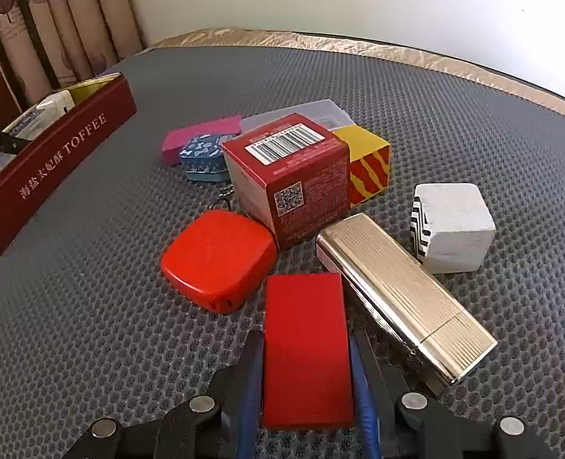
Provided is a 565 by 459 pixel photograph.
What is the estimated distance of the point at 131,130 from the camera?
11.99 inches

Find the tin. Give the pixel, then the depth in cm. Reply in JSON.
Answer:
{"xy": [55, 166], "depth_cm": 25.7}

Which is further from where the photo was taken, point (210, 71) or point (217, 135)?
point (210, 71)

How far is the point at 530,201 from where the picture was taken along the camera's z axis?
17.1 cm

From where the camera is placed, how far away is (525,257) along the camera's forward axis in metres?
0.146

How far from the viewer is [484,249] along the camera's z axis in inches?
5.30

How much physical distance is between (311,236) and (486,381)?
0.368 ft

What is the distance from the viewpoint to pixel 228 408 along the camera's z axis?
0.243 feet

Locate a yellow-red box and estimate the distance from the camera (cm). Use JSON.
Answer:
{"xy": [367, 160], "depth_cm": 17.2}

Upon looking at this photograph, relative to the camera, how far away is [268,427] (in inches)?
3.99

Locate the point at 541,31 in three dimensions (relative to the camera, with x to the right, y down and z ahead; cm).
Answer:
(31.2, -25.8, 26.1)

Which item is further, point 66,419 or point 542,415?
point 66,419

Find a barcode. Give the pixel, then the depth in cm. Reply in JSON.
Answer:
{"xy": [285, 144], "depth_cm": 15.5}

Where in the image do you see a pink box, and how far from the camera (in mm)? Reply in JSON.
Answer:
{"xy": [182, 138], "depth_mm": 234}

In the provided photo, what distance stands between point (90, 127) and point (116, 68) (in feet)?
1.224

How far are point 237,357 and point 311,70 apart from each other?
0.322 m

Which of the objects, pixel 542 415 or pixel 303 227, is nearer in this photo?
pixel 542 415

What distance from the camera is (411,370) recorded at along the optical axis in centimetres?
11.8

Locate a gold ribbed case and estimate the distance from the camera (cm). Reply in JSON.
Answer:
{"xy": [404, 305], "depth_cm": 11.9}

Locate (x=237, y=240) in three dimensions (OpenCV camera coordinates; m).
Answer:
(-0.022, 0.005, 0.159)

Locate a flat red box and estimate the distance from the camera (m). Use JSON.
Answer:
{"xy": [306, 348], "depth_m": 0.116}

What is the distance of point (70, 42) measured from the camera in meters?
0.676

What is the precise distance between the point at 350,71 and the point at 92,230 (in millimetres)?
298
